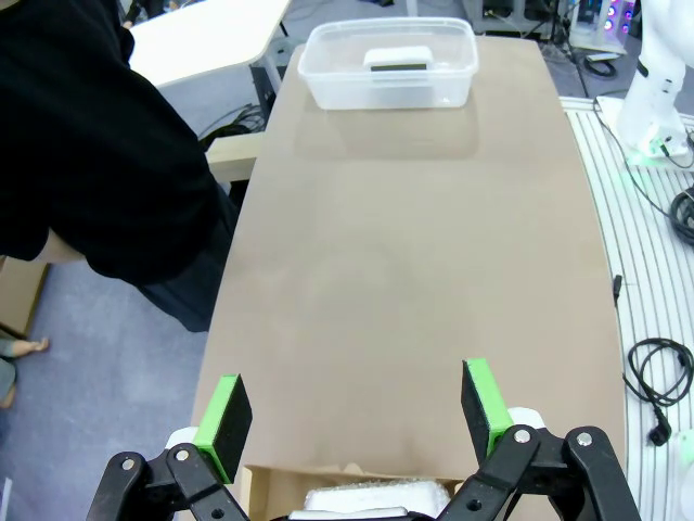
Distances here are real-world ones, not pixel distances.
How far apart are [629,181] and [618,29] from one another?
2331 mm

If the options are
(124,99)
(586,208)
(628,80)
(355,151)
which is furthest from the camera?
(628,80)

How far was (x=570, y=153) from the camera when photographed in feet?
2.011

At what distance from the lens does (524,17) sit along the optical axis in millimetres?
2071

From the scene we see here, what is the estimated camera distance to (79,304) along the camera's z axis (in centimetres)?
180.9

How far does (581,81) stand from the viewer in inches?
74.50

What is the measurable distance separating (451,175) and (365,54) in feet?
1.220

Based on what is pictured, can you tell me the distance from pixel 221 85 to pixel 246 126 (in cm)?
57.3

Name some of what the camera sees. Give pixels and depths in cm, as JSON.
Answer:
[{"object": "clock", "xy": [398, 59], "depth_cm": 68.1}]

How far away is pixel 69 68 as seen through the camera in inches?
14.61

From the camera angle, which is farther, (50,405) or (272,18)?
(50,405)

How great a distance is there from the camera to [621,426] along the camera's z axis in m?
0.407

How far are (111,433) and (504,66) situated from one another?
201.3 centimetres

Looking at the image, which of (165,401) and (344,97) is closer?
(344,97)

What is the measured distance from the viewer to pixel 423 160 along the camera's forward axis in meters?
0.650

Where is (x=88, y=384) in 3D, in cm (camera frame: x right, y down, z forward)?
(-131.5, 58.4, 159.3)

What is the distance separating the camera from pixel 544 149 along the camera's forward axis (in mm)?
625

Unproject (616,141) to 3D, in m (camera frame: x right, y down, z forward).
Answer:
(0.624, -0.297, 0.755)
